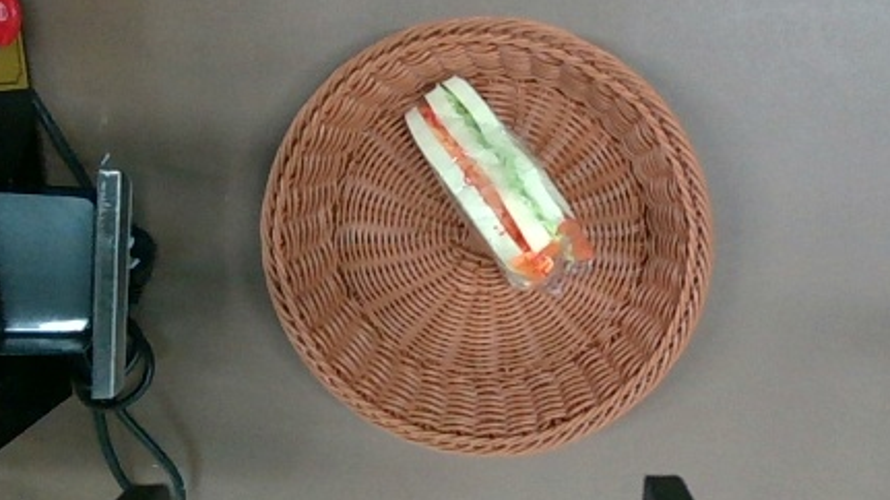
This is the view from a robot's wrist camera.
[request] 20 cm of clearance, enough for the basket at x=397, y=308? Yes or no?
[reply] no
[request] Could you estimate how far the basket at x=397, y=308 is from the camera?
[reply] 58.1 cm
